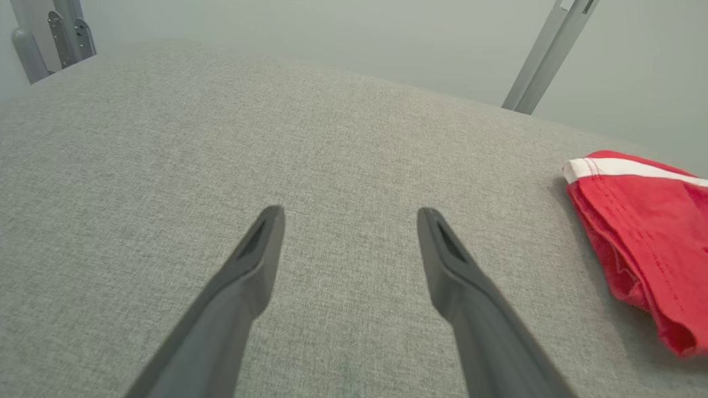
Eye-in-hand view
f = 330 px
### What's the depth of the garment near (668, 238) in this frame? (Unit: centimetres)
Approx. 20.3 cm

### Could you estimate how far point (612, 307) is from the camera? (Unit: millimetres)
Approx. 203 mm

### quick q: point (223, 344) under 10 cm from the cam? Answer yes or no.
Yes

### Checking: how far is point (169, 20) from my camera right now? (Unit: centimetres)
Approx. 68.7 cm

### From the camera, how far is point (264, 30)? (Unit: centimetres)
Approx. 68.2 cm

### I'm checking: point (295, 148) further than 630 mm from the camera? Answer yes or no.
No

